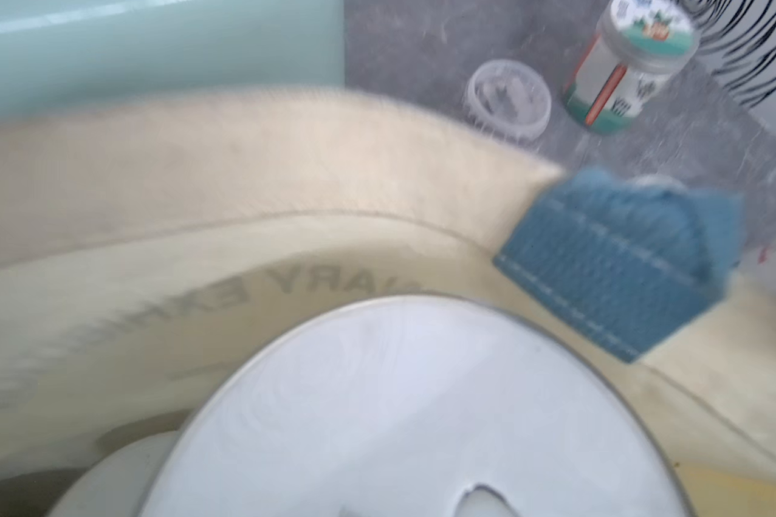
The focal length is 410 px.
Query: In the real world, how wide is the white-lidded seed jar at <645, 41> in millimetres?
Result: 71 millimetres.
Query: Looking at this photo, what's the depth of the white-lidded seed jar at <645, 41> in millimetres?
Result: 338 millimetres.
